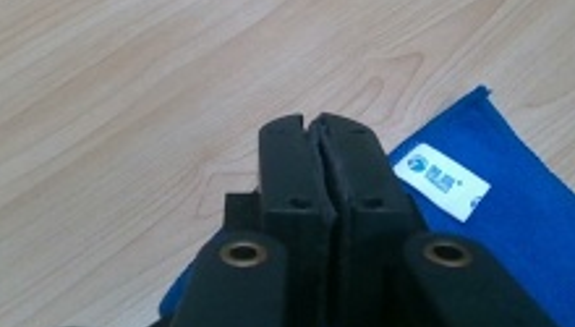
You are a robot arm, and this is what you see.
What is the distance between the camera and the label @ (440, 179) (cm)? 23.5 cm
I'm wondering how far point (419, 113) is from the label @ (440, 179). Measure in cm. 3.5 cm
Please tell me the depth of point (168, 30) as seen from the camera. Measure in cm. 26.6 cm
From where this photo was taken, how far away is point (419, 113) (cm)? 25.5 cm
